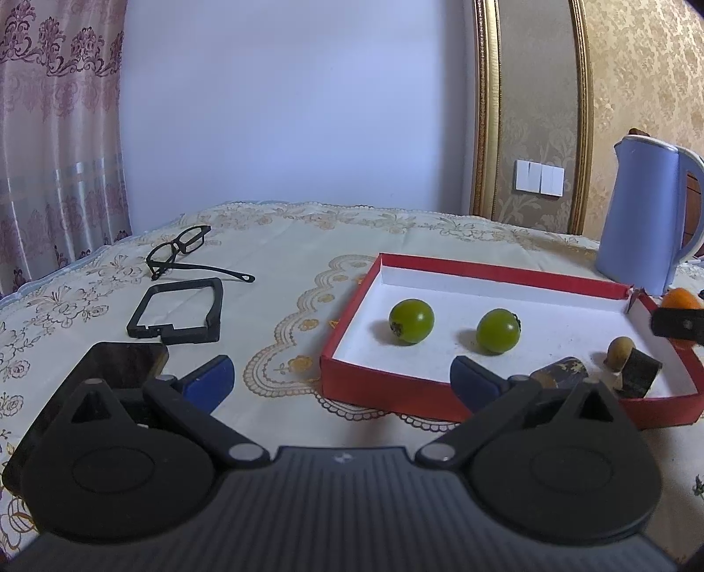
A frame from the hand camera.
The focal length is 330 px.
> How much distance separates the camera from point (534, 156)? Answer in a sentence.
From the viewpoint of this photo, point (534, 156) is 31.2 in away.
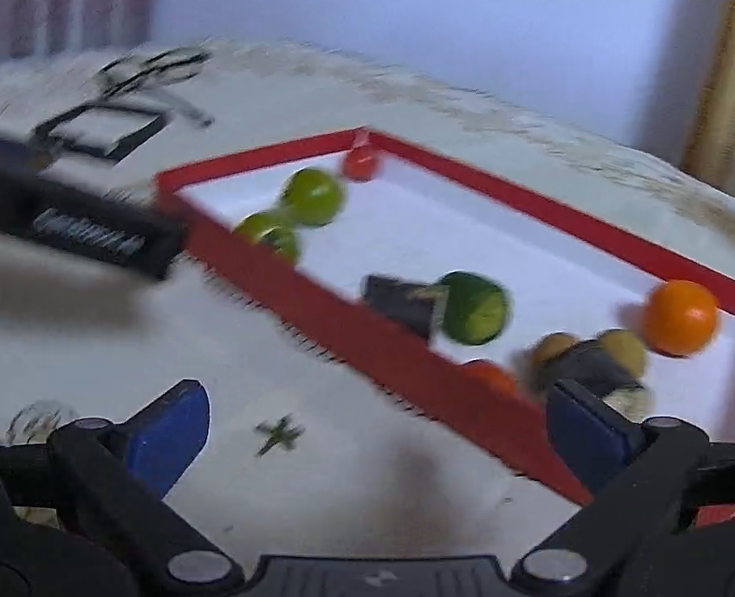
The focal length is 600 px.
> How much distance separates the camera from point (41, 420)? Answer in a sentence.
From the viewpoint of this photo, point (41, 420) is 7.6 in away.
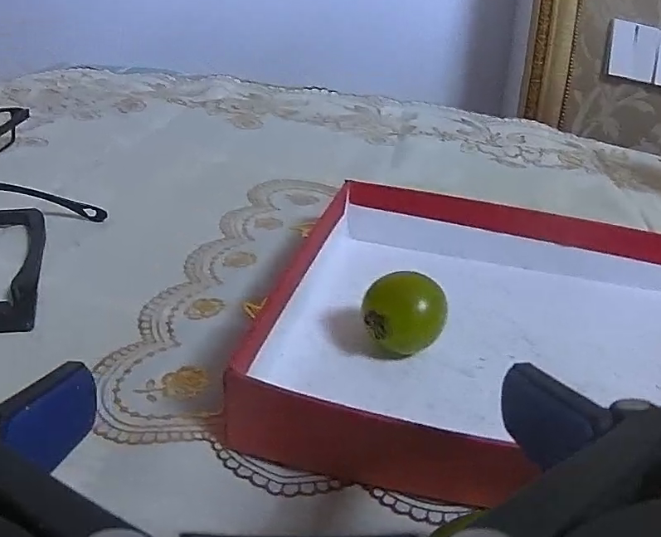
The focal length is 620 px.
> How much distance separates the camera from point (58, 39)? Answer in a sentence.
From the viewpoint of this photo, point (58, 39) is 37.0 in away.
